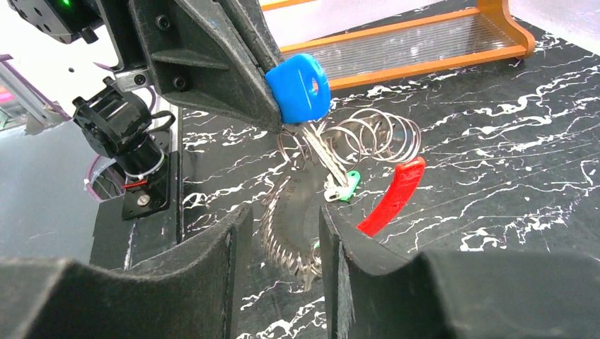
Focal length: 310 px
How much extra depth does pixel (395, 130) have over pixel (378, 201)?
Around 0.079 meters
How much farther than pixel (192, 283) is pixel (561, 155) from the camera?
Around 0.317 meters
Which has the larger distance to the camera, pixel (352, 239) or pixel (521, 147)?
Pixel (521, 147)
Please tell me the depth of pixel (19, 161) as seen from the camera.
Around 0.598 meters
